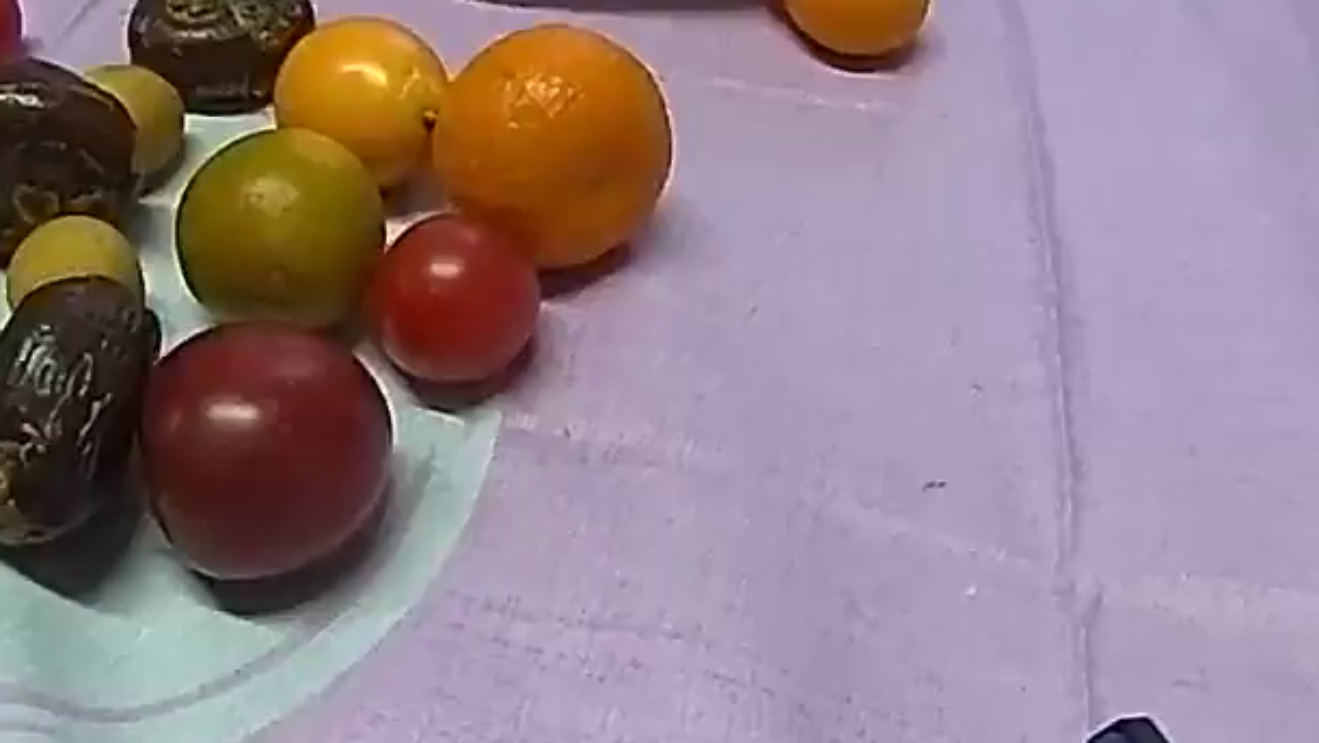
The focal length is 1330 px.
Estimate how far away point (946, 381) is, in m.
0.242
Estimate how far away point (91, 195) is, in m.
0.239
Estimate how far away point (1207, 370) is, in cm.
24.7
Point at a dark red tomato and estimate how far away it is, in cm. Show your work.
Pixel: (266, 452)
Edge pixels: (268, 322), (268, 586)
Span in the image = 586 - 322 = 264 px
Physical span ≈ 3.8 cm
Depth = focal length * physical span / span in the image = 1330 * 3.8 / 264 = 19.1 cm
